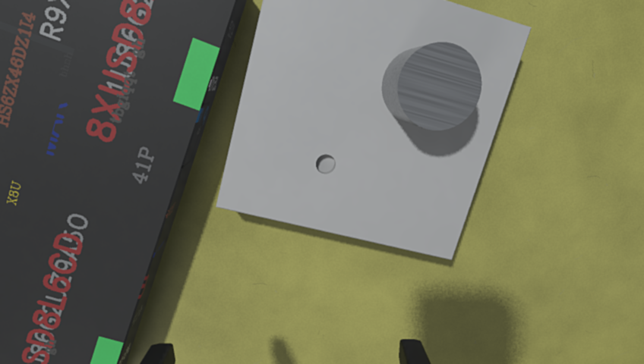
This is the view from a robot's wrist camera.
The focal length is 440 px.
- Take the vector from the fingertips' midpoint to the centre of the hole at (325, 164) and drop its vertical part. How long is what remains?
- 5 cm
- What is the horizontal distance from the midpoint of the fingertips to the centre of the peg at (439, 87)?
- 10 cm
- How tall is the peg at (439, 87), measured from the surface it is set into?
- 3 cm
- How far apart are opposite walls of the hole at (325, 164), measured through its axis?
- 1 cm
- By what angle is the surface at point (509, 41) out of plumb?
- 90°
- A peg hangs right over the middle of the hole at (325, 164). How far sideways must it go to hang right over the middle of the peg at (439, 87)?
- 5 cm
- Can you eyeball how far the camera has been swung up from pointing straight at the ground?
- 14°
